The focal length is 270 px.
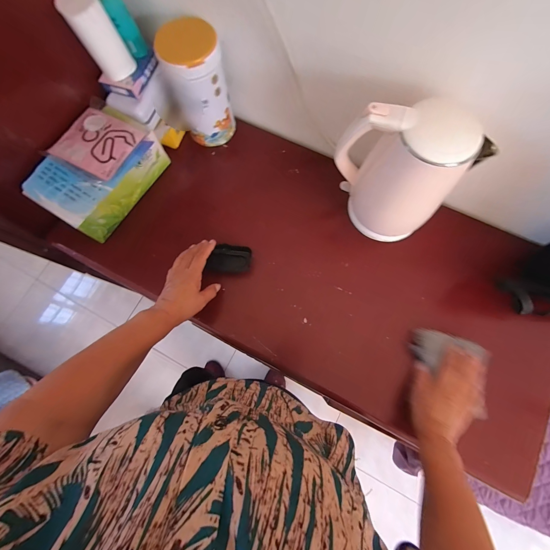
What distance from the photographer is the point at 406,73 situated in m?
0.507

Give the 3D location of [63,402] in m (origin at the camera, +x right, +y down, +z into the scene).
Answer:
(-0.238, 0.144, 0.305)

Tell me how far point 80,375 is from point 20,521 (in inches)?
6.37

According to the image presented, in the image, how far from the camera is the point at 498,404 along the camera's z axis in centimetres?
51.7

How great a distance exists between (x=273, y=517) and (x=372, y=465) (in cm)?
110.4

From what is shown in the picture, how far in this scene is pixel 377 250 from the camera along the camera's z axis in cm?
68.0

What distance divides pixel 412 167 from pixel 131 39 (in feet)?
1.749

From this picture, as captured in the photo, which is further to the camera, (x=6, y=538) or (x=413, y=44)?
(x=413, y=44)

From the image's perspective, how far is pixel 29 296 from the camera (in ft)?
4.139

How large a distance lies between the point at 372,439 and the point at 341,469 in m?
0.910

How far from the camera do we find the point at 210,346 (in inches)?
47.04

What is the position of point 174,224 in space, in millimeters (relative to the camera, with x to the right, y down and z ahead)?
(-295, -148, 797)

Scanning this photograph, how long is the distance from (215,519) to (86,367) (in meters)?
0.239

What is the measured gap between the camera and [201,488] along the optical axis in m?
0.202

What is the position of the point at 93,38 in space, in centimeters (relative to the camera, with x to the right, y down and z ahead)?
(-29.7, -38.8, 44.5)

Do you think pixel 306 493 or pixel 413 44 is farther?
pixel 413 44

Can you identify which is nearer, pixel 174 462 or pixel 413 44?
pixel 174 462

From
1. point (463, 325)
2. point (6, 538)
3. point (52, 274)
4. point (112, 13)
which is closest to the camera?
point (6, 538)

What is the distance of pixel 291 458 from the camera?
239 millimetres

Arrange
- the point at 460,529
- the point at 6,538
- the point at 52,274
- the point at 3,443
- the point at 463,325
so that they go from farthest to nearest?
1. the point at 52,274
2. the point at 463,325
3. the point at 460,529
4. the point at 3,443
5. the point at 6,538

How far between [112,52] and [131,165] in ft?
0.626

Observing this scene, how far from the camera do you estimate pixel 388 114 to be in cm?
36.0

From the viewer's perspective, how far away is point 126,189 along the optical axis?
526 millimetres
